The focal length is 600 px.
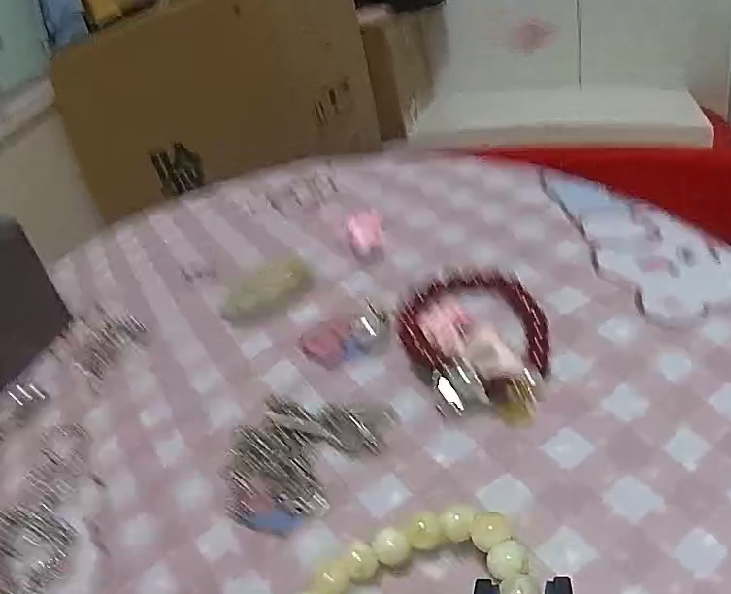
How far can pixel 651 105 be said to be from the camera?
3.928 feet

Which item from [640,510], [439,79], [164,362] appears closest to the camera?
[640,510]

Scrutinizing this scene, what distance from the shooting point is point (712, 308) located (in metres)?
0.19

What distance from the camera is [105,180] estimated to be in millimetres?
1012

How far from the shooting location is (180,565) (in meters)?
0.16

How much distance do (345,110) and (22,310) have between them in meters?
0.81

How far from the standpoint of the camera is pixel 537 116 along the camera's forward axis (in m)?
1.23

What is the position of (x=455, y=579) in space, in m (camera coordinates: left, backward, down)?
(-0.021, -0.135, 0.069)

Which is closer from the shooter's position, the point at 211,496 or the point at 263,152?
the point at 211,496

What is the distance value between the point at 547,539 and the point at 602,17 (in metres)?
1.45

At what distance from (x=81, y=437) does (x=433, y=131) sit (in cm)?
115.0

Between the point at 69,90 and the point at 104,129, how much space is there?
0.339 ft

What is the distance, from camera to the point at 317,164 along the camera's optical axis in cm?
37.7

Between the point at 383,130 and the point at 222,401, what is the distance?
44.17 inches

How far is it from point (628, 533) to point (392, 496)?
0.07 meters

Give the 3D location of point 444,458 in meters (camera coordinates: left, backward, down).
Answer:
(-0.022, -0.167, 0.046)

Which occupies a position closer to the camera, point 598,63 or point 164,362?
point 164,362

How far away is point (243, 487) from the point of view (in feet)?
0.59

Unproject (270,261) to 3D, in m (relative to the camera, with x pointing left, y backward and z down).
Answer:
(0.046, -0.289, -0.018)

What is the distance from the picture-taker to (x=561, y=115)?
3.988ft

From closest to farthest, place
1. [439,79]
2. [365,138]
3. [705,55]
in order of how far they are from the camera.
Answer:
[365,138]
[705,55]
[439,79]

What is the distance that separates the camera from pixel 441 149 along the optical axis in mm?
1261

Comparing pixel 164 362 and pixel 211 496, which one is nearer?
pixel 211 496
